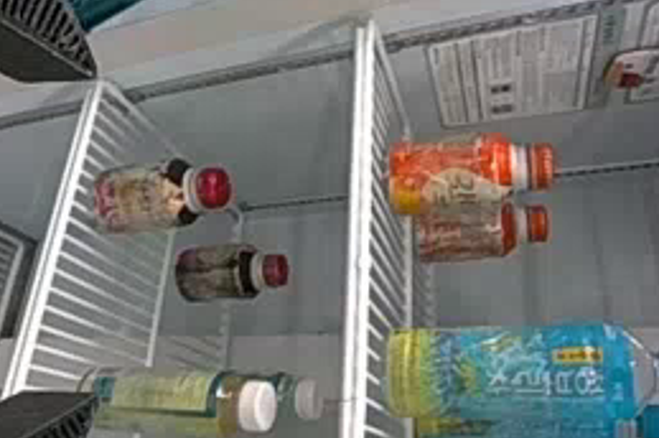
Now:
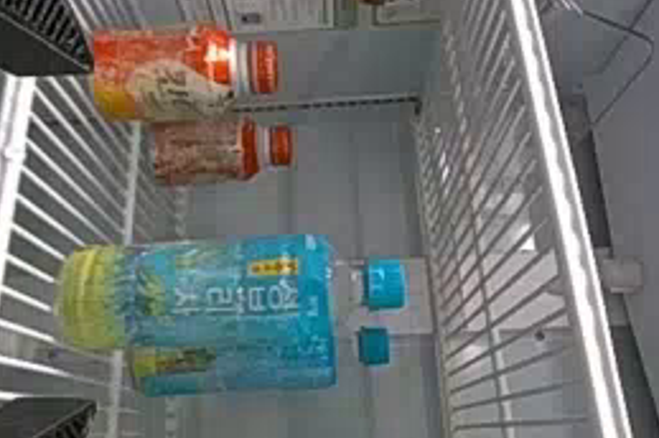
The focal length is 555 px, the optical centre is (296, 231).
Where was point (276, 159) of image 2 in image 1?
[533, 236]
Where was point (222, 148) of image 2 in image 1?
[483, 230]
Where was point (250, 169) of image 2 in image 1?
[509, 246]
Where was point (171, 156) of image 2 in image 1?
[436, 238]
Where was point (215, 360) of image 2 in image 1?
[494, 426]
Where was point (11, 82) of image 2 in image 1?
[354, 207]
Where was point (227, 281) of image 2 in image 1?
[534, 366]
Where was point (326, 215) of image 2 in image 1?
[572, 281]
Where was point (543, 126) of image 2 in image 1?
out of view
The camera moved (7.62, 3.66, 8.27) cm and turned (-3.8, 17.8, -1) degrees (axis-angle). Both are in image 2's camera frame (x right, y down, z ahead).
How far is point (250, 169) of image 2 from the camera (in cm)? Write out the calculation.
In image 1: (509, 246)
Lens distortion: small
With the camera's turn undone = (509, 246) rotated by (3.8, -17.8, 1) degrees = (327, 211)
Disparity in x = 327 - 250 = 77 px
Pixels from centre = 327 - 296 = 31 px
Depth = (focal length * move right - pixels from centre * move ahead) / disparity = (555 * 7.62 - 31 * 8.27) / 77 = (4229.1 - 256.37) / 77 = 3972.73 / 77 = 51.6 cm
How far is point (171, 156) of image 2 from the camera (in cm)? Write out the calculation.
In image 1: (436, 238)
Lens distortion: small
With the camera's turn undone = (436, 238) rotated by (3.8, -17.8, 1) degrees = (261, 202)
Disparity in x = 261 - 171 = 90 px
Pixels from centre = 261 - 296 = -35 px
Depth = (focal length * move right - pixels from centre * move ahead) / disparity = (555 * 7.62 - (-35) * 8.27) / 90 = (4229.1 - (-289.45)) / 90 = 4518.55 / 90 = 50.2 cm
